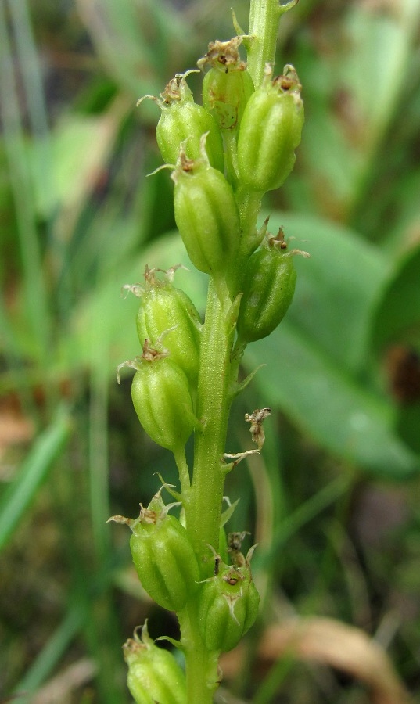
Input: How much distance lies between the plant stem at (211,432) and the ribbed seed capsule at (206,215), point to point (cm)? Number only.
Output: 1.1
